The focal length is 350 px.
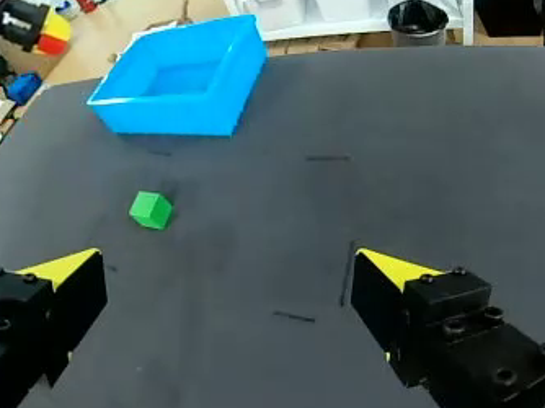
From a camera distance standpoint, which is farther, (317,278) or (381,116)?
(381,116)

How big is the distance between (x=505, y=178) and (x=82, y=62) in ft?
9.856

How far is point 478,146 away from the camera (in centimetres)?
29.0

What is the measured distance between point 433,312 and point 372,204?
239 mm

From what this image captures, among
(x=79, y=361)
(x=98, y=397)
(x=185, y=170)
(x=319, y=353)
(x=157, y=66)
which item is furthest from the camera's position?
(x=157, y=66)

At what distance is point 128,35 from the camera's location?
235.3 centimetres

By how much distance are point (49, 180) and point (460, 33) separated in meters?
1.663

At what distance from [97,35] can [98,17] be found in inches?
23.95

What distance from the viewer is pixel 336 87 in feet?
1.296

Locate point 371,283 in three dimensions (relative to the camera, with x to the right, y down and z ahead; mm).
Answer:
(30, 25, 102)

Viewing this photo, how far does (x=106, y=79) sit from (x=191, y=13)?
83.12 inches

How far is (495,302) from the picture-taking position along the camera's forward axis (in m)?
0.220

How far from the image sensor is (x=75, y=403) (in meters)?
0.273

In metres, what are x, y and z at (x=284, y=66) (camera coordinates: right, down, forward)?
(0.019, -0.188, 0.447)

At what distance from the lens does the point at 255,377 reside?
0.256m

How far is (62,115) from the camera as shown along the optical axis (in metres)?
0.589

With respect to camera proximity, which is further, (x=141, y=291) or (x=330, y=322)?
(x=141, y=291)

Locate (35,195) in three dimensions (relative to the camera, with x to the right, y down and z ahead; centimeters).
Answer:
(-39.0, 0.3, 47.8)

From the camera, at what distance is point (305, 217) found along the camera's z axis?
12.58 inches

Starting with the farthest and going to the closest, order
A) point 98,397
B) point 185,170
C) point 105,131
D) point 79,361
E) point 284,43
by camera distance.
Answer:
point 284,43, point 105,131, point 185,170, point 79,361, point 98,397

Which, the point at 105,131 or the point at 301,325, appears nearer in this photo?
the point at 301,325

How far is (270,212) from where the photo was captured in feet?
1.097

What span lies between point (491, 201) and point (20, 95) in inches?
136.38
